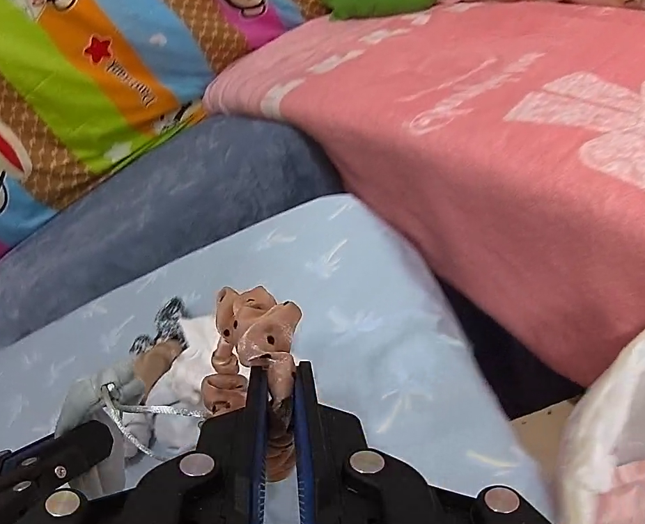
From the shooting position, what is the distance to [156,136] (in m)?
0.972

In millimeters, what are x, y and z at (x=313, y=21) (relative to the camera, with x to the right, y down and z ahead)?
(-11, -662, 1061)

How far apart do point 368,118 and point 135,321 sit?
390mm

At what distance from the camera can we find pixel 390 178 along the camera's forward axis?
1.878 feet

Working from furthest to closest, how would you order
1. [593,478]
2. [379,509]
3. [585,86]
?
[585,86], [593,478], [379,509]

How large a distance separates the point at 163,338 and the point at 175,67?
30.59 inches

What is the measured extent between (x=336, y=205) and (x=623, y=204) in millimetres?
309

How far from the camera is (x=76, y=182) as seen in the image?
2.876 feet

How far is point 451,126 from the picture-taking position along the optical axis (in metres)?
0.453

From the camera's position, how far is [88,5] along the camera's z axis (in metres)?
0.708

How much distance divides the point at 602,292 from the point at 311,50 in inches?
31.87

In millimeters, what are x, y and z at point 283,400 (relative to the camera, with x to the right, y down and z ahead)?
(-12, 42, 127)

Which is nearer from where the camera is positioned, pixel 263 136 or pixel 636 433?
pixel 636 433

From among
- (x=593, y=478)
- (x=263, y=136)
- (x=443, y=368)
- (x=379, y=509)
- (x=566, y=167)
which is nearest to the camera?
(x=379, y=509)

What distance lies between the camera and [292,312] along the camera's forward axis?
15.0 cm

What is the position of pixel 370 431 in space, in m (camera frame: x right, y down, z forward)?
(0.033, 0.112, 0.273)

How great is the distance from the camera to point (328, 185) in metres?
0.799

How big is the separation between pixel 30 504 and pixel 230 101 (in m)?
0.939

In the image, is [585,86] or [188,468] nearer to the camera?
[188,468]

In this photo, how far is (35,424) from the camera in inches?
14.82

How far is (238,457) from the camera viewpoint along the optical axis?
0.277ft

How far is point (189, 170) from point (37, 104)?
395mm

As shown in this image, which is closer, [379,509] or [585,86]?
[379,509]
